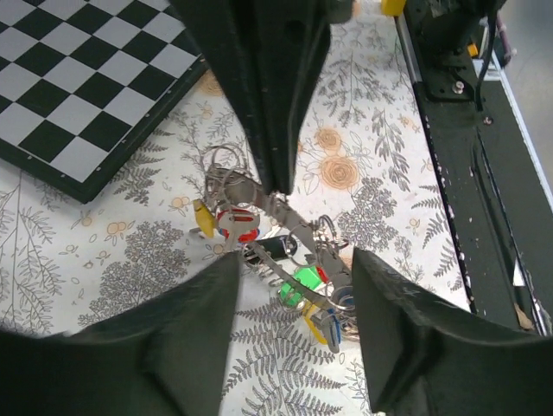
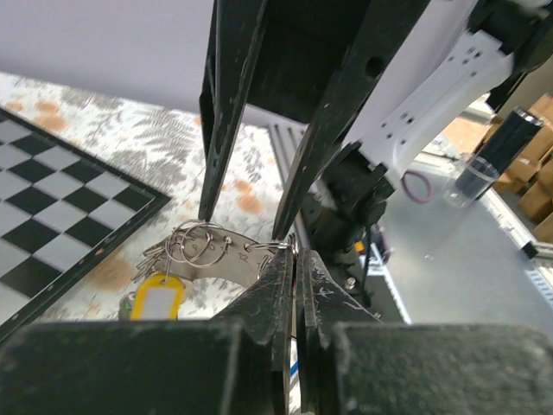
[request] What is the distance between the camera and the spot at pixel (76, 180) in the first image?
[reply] In camera coordinates, the spot at pixel (76, 180) in the first image has a depth of 33.6 cm.
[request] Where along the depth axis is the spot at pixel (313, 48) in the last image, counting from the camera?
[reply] In camera coordinates, the spot at pixel (313, 48) in the last image has a depth of 16.7 cm.
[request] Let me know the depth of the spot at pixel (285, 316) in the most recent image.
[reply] Measured from the camera, the spot at pixel (285, 316) in the most recent image is 8.1 cm away.
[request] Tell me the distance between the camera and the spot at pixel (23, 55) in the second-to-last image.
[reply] The spot at pixel (23, 55) in the second-to-last image has a depth from the camera of 38.9 cm.
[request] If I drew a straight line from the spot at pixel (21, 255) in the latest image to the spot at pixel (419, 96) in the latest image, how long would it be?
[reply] The Euclidean distance from the spot at pixel (21, 255) in the latest image to the spot at pixel (419, 96) in the latest image measures 45.4 cm.
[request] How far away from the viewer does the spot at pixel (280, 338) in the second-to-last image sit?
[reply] The camera sees the spot at pixel (280, 338) in the second-to-last image at a depth of 31.2 cm.
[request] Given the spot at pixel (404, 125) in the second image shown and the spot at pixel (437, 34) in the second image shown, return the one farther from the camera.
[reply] Of the spot at pixel (404, 125) in the second image shown and the spot at pixel (437, 34) in the second image shown, the more distant from the viewpoint is the spot at pixel (437, 34) in the second image shown.
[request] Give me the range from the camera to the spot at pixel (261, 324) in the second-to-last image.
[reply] The distance between the camera and the spot at pixel (261, 324) in the second-to-last image comes out to 31.6 cm.
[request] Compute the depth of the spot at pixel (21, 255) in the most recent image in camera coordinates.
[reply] The picture puts the spot at pixel (21, 255) in the most recent image at a depth of 36.8 cm.
